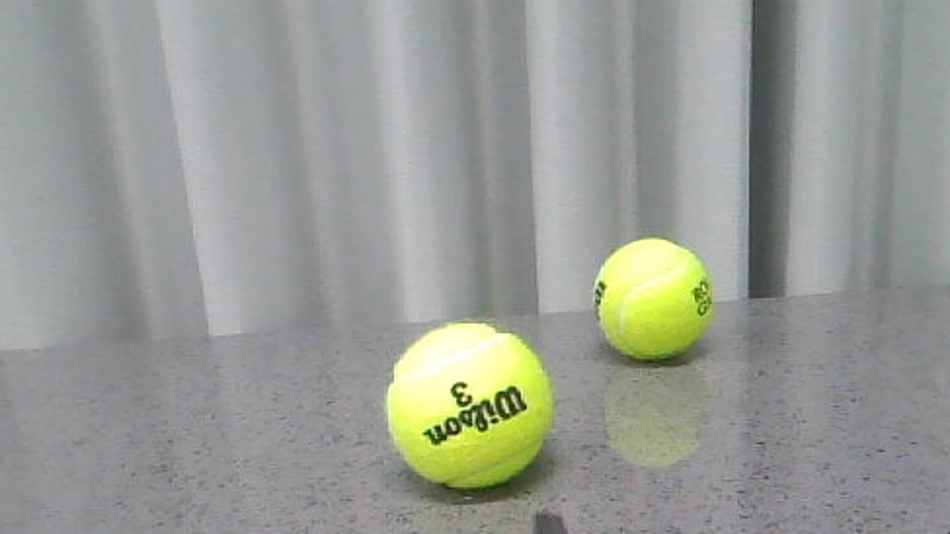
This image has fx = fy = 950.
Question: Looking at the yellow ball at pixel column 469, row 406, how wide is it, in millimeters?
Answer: roughly 66 millimeters

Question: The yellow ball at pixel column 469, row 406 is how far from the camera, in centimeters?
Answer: roughly 36.7 centimeters

